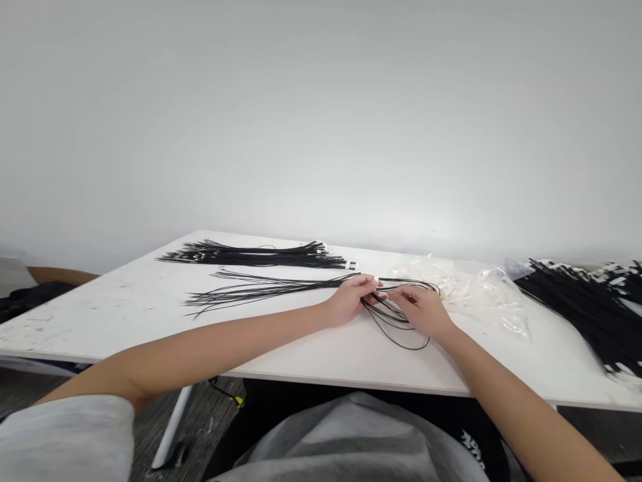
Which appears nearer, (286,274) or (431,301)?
(431,301)

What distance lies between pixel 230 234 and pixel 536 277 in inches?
32.42

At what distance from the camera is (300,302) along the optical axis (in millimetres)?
352

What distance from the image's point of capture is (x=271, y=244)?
59.2cm

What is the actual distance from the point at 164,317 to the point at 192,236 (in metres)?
0.336

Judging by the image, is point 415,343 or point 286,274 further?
point 286,274

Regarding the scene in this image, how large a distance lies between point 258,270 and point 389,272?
29.0cm

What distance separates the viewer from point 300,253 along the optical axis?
546mm

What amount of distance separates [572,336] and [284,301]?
540mm

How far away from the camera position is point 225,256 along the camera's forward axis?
1.743 ft

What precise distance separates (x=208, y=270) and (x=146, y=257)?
0.490 ft

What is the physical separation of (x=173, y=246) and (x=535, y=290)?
34.34 inches

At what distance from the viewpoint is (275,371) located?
0.938ft

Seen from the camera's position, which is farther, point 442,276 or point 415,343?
point 442,276

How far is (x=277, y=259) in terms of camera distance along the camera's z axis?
0.523 meters

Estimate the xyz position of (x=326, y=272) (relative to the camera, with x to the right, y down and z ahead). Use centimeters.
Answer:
(1.5, 9.2, 47.3)

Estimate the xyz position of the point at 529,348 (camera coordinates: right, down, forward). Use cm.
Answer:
(35.6, 24.6, 30.5)

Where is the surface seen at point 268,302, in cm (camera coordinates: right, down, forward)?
(-8.5, 13.7, 37.7)

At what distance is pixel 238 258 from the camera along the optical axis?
1.725ft

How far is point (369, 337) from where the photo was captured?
0.322 metres

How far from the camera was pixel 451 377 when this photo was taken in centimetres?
26.8
